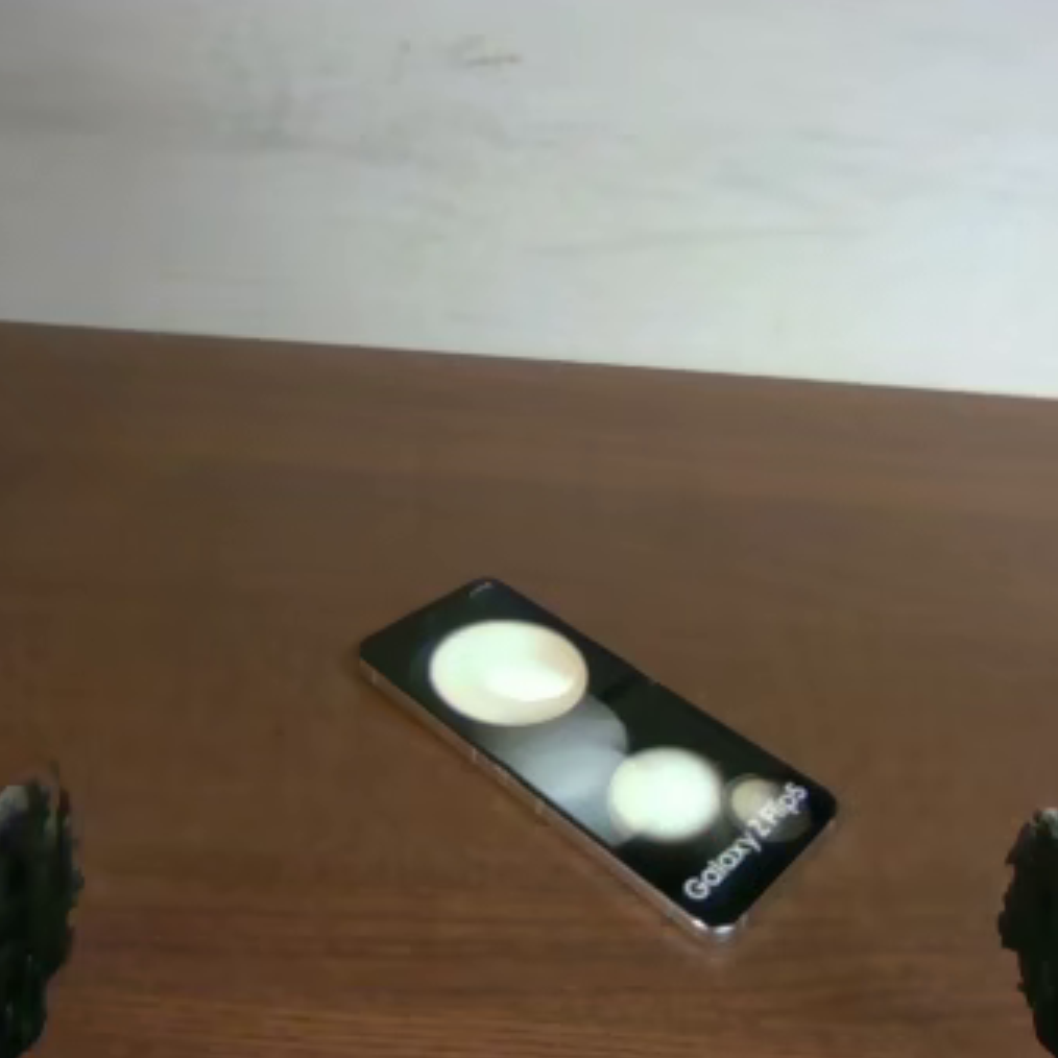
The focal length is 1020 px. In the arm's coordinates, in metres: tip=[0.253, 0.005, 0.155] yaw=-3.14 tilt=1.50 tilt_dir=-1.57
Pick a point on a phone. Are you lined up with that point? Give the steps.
Phone: pixel (615, 768)
Spot straight below the gripper: below the image
Offset right in the image ≈ 0.026 m
Offset up in the image ≈ 0.176 m
Image right, in the arm's axes = (cos(yaw), sin(yaw)) = (cos(-3.14), sin(-3.14)) = (-1.000, -0.002)
Image up, in the arm's axes = (-sin(yaw), cos(yaw)) = (0.002, -1.000)
Move = offset right * image right + offset up * image up = 0.026 * (-1.000, -0.002) + 0.176 * (0.002, -1.000) = (-0.026, -0.176) m
New position = tip + move = (0.253, 0.005) + (-0.026, -0.176) = (0.227, -0.171) m
Distance to move = sqrt((-0.026)^2 + (-0.176)^2) = 0.178 m
Lined up (within 0.02 m)? 0.178 >= 0.02, so no
